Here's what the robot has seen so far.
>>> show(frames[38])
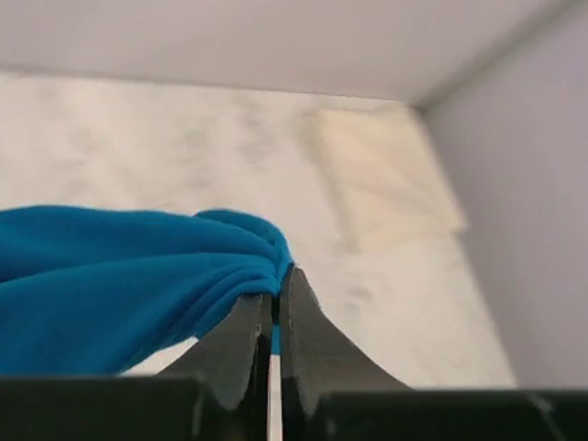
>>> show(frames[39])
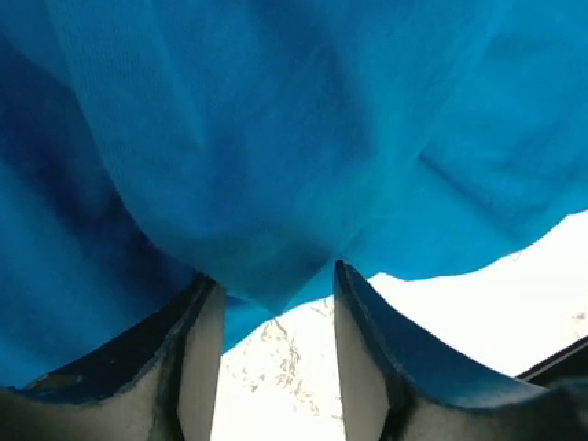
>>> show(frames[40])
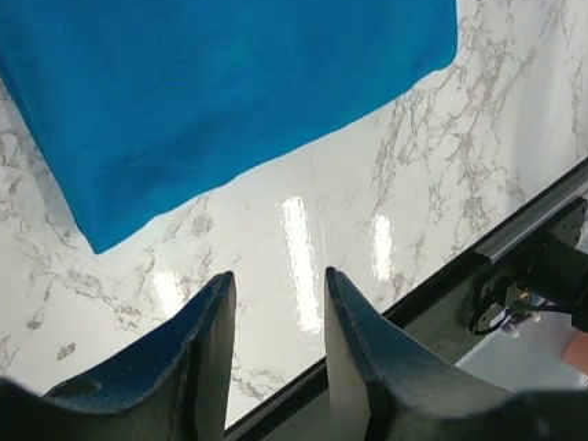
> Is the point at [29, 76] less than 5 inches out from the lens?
No
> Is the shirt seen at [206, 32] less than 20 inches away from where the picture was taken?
Yes
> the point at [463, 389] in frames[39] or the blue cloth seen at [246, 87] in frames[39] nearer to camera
The point at [463, 389] in frames[39]
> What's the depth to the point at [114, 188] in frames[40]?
Roughly 9.0 inches
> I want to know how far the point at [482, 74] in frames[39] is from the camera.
Roughly 6.6 inches
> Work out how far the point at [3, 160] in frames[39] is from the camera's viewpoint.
Roughly 5.1 inches
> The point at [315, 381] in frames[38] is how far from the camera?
Roughly 3.0 inches
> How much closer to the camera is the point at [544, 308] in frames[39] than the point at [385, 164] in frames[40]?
4.5 inches
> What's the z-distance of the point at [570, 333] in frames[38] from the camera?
Roughly 34.1 inches
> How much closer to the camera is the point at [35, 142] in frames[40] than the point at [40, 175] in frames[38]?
14.2 inches
